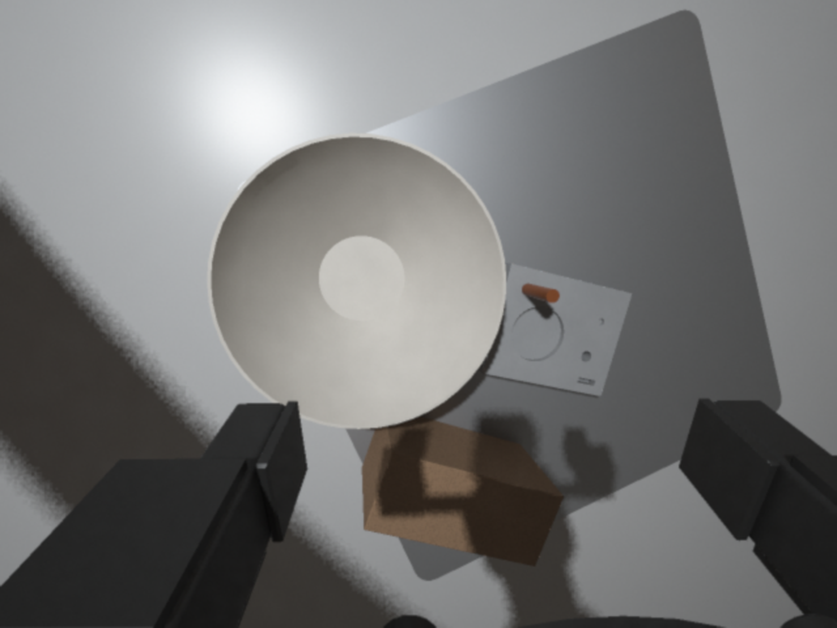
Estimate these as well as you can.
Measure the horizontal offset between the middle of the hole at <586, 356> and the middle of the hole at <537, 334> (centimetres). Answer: 4.6
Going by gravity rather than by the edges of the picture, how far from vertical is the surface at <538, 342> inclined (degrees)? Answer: 90
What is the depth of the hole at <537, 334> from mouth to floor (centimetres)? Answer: 0.5
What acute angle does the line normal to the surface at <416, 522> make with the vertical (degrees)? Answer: 0
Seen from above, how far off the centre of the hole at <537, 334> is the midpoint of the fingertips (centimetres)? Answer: 11.3
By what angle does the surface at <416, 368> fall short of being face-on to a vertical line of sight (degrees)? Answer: 56
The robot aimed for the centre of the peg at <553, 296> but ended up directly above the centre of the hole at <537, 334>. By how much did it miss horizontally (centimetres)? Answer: 3.6
